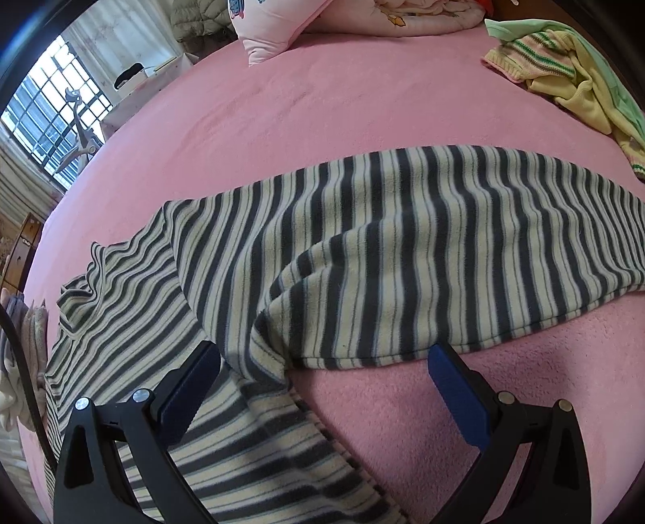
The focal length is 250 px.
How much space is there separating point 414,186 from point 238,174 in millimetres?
153

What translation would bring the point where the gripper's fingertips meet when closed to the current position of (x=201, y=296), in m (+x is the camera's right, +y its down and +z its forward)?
(-0.077, -0.020, 0.017)

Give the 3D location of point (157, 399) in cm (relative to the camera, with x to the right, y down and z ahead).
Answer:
(-5.5, 4.2, 6.3)

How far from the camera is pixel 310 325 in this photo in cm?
12.1

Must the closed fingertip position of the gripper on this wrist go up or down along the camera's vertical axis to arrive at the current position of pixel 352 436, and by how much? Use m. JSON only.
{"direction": "down", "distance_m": 0.041}

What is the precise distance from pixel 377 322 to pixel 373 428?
52mm

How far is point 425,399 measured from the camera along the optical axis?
9.7 centimetres

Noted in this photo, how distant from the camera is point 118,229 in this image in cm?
24.1

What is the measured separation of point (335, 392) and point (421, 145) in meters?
0.184

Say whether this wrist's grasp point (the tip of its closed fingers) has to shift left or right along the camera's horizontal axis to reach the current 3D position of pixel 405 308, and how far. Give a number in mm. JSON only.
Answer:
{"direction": "right", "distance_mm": 41}

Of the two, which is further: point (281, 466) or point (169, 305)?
point (169, 305)

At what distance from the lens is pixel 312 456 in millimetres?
89

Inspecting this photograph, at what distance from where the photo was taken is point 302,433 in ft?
0.310

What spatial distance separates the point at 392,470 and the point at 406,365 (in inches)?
2.09

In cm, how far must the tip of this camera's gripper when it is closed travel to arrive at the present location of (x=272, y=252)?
5.7

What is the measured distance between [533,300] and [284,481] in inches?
6.19

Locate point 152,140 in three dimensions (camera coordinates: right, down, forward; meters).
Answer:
(-0.343, -0.272, 0.365)

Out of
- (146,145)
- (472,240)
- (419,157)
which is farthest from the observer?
(146,145)

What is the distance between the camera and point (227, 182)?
0.205 meters

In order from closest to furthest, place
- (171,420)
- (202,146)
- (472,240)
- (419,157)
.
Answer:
(171,420) < (472,240) < (419,157) < (202,146)

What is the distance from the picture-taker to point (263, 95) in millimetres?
291

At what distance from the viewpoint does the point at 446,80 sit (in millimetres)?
216

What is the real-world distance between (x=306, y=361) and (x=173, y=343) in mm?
94

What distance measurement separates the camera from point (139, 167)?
0.314 m

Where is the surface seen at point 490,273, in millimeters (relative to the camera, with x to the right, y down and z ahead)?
(90, 0, 110)

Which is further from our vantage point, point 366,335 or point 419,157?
point 419,157

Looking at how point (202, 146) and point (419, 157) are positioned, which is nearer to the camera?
point (419, 157)
